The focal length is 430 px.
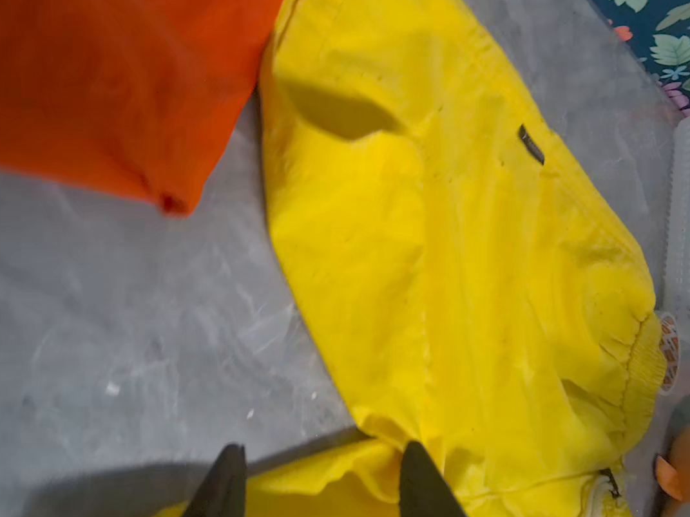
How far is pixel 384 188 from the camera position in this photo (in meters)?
0.249

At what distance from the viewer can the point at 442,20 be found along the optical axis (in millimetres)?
302

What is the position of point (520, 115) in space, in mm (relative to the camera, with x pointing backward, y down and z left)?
(-366, -115, -149)

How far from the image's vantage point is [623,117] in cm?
51.4

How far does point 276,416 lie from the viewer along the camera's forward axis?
0.240m

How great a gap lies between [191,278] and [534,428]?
0.979ft

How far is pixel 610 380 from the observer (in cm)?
45.1

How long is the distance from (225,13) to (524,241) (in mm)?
287

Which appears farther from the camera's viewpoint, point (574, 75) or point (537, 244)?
point (574, 75)

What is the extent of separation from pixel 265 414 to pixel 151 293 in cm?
8.7

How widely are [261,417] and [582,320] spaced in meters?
0.327

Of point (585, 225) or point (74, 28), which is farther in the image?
point (585, 225)

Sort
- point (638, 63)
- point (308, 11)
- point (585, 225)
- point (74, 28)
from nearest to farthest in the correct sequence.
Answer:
point (74, 28), point (308, 11), point (585, 225), point (638, 63)

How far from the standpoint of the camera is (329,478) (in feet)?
0.830

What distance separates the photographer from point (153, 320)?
196 mm

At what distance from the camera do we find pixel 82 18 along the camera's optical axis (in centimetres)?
13.9

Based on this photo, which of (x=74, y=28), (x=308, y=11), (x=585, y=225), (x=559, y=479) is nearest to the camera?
(x=74, y=28)

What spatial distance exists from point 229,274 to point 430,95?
184 mm

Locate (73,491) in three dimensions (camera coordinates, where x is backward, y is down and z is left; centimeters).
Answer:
(-18.0, 8.9, 11.2)

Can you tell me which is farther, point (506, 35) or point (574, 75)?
point (574, 75)

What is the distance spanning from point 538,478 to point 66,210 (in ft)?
1.238

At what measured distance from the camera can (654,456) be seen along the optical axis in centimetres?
58.0

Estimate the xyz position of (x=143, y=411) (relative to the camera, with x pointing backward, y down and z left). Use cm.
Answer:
(-19.5, 6.4, 9.1)
